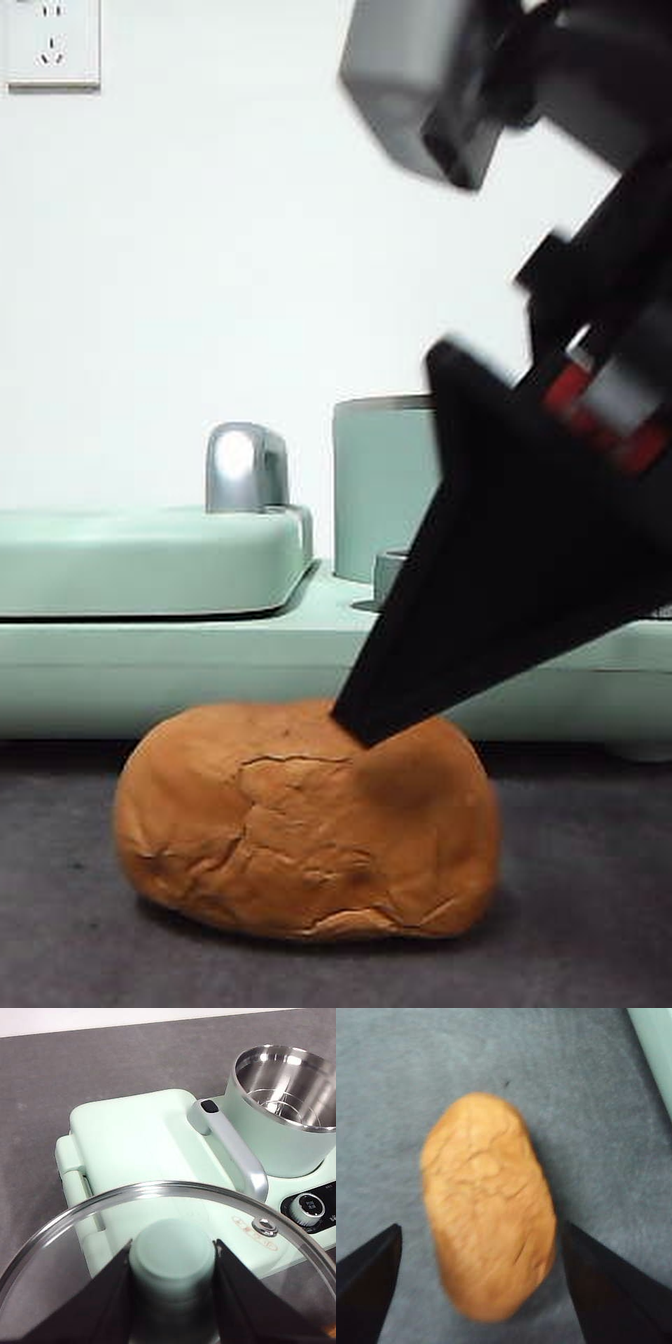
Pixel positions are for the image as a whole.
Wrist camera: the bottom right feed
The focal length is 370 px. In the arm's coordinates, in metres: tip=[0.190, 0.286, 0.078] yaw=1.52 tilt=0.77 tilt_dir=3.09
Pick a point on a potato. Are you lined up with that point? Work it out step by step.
Potato: at (488, 1205)
Going straight down, the gripper lands at: (483, 1240)
Offset right in the image ≈ 0.001 m
Offset up in the image ≈ 0.012 m
Image right, in the arm's axes = (cos(yaw), sin(yaw)) = (cos(1.52), sin(1.52)) = (0.051, 0.999)
Image up, in the arm's axes = (-sin(yaw), cos(yaw)) = (-0.999, 0.051)
Move = offset right · image right + offset up · image up = 0.001 · (0.051, 0.999) + 0.012 · (-0.999, 0.051) = (-0.012, 0.002) m
Goal = tip + move = (0.190, 0.286) + (-0.012, 0.002) = (0.178, 0.288) m
Length of the move = √((-0.012)² + 0.002²) = 0.012 m
Lined up (within 0.02 m)? 0.012 < 0.02, so yes
